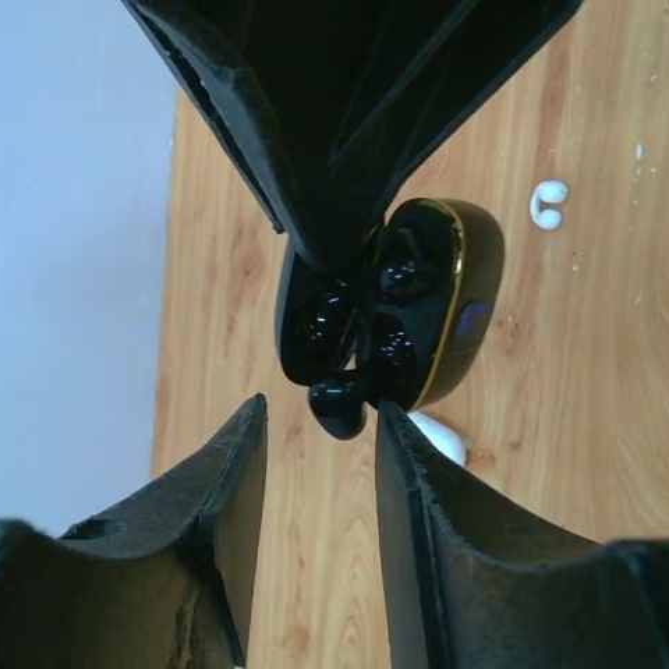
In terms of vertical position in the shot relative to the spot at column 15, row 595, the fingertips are further up.
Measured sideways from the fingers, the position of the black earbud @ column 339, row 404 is 4 millimetres right.
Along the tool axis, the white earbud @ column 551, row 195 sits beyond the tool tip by 208 millimetres.
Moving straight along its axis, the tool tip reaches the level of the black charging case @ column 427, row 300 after 12 millimetres.
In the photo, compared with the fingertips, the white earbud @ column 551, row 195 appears higher.
